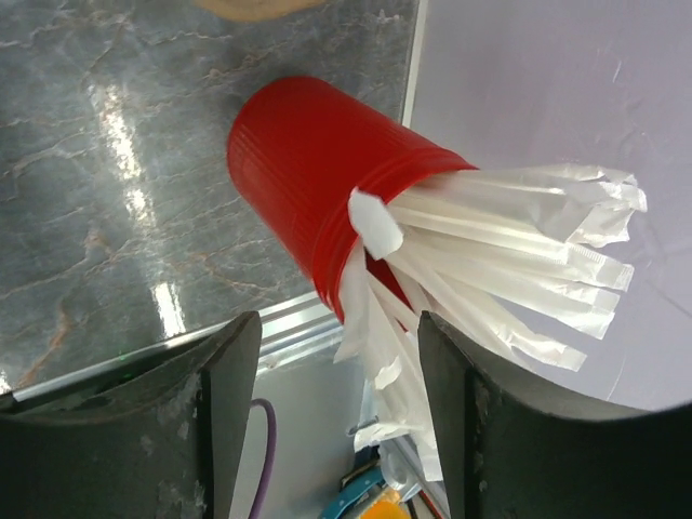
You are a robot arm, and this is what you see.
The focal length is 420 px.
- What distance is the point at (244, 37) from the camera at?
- 10.1 in.
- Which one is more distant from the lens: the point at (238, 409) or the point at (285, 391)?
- The point at (285, 391).
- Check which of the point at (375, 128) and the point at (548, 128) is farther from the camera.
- The point at (548, 128).
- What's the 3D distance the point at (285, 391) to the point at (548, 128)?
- 14.7 in.
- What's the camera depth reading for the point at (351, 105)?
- 9.9 in.
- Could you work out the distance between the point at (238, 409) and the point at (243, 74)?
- 8.7 in.
